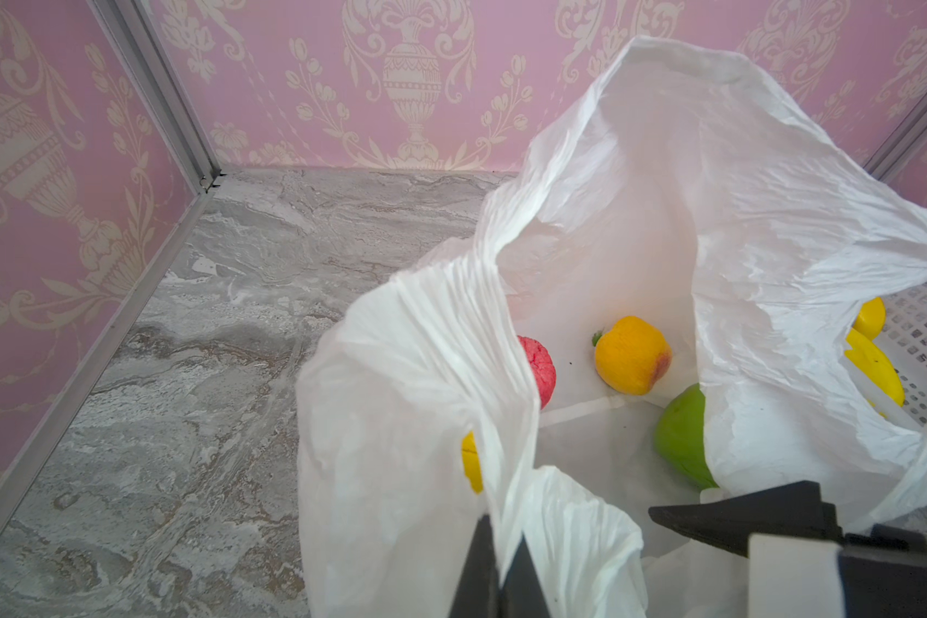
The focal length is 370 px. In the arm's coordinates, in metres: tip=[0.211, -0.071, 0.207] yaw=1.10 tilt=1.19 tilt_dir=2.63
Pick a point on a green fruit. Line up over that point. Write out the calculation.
Green fruit: at (681, 425)
Where the gripper would land: (497, 535)
Gap right in the image ≈ 0.166 m
Gap up in the image ≈ 0.113 m
Image right, in the arm's axes = (cos(yaw), sin(yaw)) = (cos(1.10), sin(1.10)) = (0.454, 0.891)
Image up, in the arm's axes = (-sin(yaw), cos(yaw)) = (-0.891, 0.454)
Move = gap right × image right + gap up × image up = 0.166 × (0.454, 0.891) + 0.113 × (-0.891, 0.454) = (-0.025, 0.199) m
Goal = tip + move = (0.211, -0.071) + (-0.025, 0.199) = (0.186, 0.128) m
Length of the move = √((-0.025)² + 0.199²) = 0.201 m
Already lined up (within 0.02 m)? 0.201 ≥ 0.02, so no
